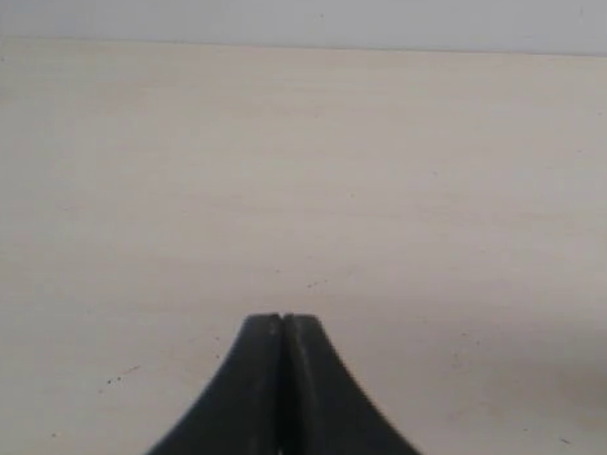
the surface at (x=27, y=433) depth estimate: 0.305 meters.
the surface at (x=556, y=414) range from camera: 0.321 meters.
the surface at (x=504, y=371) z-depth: 0.340 meters.
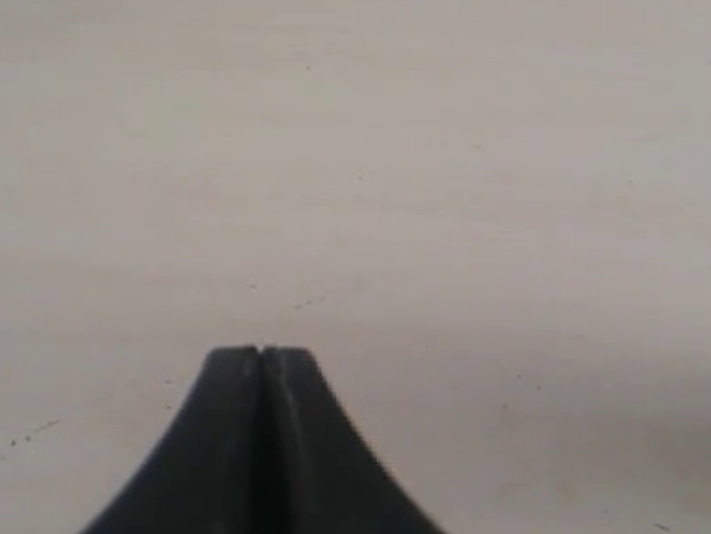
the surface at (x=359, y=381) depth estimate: 0.357 meters.
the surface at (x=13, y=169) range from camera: 0.444 meters.
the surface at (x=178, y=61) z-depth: 0.535 meters.
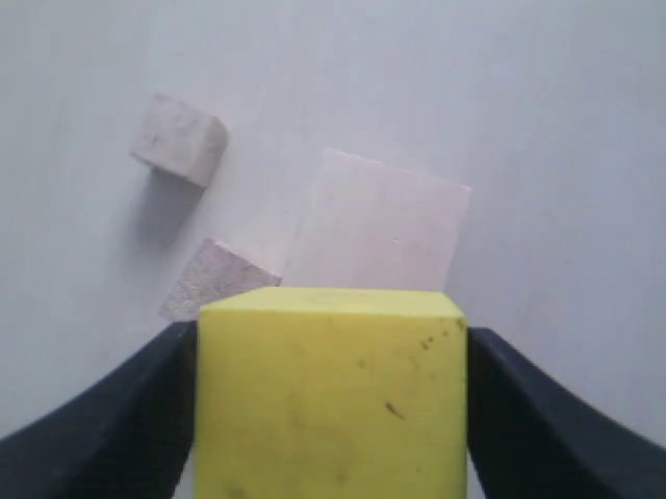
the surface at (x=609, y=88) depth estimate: 0.346 meters.
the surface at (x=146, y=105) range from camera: 0.344 meters.
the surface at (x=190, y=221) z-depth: 0.335 meters.
